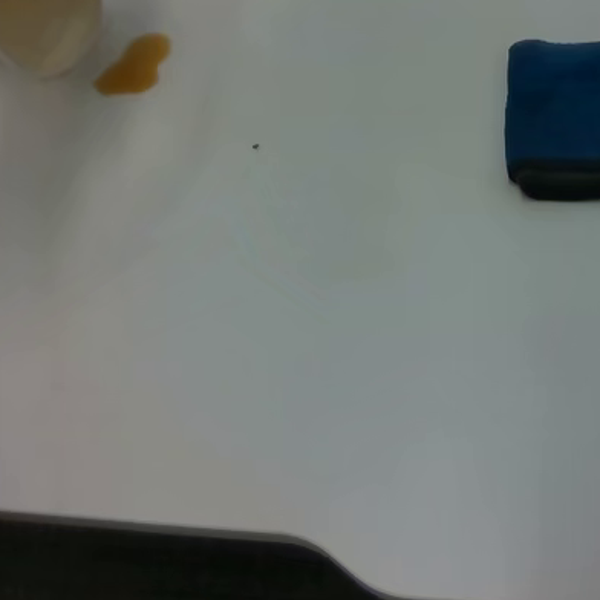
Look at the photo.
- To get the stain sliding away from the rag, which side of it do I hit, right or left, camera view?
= right
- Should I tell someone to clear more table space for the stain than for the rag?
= no
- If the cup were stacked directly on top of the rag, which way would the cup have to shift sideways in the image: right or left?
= right
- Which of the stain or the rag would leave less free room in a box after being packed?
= the rag
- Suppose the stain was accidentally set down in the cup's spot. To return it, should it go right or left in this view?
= right
